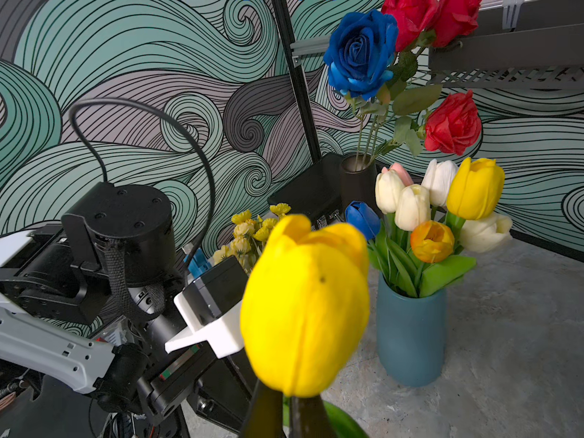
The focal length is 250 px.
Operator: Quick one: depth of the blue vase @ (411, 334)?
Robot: I'd estimate 32.0 centimetres.
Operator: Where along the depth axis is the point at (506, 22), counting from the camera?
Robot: Looks like 37.4 centimetres.
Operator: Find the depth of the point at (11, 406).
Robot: Approximately 56.1 centimetres.
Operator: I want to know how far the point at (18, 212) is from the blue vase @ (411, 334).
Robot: Just about 73.9 centimetres.
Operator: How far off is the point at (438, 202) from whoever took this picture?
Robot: Roughly 25.3 centimetres.
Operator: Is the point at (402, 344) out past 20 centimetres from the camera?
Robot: yes
